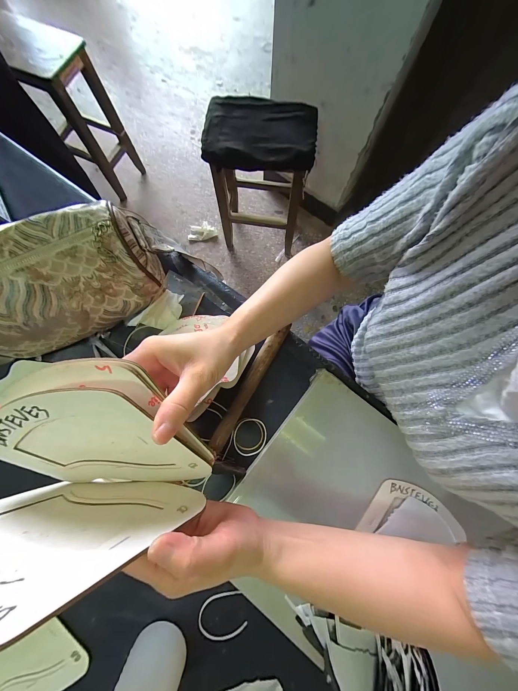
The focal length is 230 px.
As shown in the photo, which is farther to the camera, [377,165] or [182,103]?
[182,103]

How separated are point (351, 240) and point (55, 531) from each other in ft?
1.189

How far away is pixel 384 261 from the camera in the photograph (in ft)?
0.805

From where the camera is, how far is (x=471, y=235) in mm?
167

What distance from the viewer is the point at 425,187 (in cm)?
19.5

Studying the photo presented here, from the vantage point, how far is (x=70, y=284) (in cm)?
26.6

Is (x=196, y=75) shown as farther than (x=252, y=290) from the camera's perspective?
Yes

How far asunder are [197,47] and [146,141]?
1037 millimetres

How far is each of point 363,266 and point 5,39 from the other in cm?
160.5

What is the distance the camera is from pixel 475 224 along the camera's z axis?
0.539 feet

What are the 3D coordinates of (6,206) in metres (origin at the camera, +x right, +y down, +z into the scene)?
(-0.420, -0.230, 0.386)

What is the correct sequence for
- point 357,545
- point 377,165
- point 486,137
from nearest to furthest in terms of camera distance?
point 486,137 < point 357,545 < point 377,165

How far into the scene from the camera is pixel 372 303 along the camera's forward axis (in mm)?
478

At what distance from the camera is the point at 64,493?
19.3 cm

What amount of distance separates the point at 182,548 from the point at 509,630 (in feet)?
0.823

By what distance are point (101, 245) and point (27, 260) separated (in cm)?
8.0

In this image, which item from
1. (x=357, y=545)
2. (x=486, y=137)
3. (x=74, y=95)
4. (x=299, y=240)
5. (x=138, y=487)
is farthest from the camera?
(x=74, y=95)

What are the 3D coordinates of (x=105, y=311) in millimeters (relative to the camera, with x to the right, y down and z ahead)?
(-197, -44, 299)

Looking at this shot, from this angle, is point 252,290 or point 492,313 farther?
point 252,290

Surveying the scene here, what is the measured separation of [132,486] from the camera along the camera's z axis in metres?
0.204

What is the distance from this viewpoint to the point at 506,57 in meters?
0.716

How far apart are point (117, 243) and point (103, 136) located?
1.470 meters

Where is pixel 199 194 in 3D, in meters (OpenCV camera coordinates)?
(-0.334, -0.839, 1.292)
